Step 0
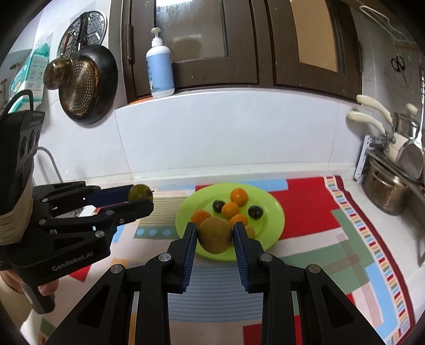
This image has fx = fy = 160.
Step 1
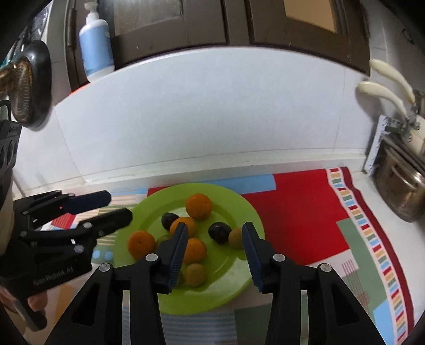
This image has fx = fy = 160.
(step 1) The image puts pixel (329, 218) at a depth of 8.7 inches.
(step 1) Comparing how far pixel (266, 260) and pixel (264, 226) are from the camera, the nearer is pixel (266, 260).
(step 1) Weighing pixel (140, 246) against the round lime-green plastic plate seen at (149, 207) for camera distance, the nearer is pixel (140, 246).
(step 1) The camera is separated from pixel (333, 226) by 8.2 inches.
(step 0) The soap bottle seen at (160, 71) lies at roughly 11.5 inches from the camera.
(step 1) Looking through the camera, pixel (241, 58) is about 7.4 inches away.
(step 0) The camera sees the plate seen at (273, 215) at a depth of 12.3 inches.
